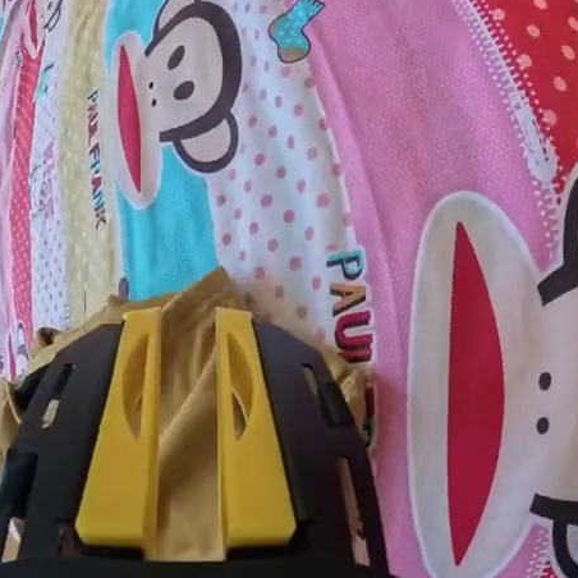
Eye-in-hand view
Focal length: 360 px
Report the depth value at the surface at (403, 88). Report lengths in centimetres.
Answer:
23.7 centimetres.
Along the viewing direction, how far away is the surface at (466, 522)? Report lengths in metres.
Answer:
0.206 metres.
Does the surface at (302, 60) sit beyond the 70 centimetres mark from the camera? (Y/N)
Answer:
N.
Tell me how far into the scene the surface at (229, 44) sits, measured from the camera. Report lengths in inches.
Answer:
12.2 inches.
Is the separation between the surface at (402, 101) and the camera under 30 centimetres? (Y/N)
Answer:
Y.
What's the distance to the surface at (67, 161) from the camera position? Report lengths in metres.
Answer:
0.467 metres.
